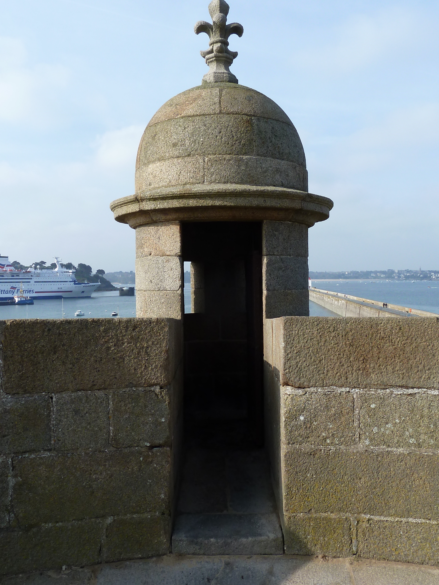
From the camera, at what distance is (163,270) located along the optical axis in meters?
3.37

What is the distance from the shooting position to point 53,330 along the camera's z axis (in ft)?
7.47

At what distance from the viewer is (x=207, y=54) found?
149 inches

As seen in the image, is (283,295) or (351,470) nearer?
(351,470)

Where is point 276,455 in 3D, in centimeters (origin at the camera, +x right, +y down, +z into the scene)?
(33, 94, 270)

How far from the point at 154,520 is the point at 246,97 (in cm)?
287

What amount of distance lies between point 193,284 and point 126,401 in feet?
11.2

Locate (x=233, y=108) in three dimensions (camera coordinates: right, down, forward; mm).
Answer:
(101, -1340, 3368)

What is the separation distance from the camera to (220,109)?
3.37m

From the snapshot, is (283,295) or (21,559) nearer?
(21,559)

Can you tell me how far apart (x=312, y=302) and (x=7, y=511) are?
1219 inches

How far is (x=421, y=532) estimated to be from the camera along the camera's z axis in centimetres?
228

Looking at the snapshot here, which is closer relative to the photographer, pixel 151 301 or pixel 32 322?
pixel 32 322

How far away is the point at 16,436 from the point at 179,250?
159cm

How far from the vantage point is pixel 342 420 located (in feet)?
7.56

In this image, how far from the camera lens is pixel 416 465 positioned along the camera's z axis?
2269 millimetres

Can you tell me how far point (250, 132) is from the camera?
334 cm

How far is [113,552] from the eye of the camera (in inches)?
92.8

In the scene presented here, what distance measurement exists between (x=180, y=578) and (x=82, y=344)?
1.20 meters

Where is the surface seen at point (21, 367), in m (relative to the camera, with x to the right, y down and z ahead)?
(-0.95, 0.36, 2.27)

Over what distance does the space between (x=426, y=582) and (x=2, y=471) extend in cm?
206
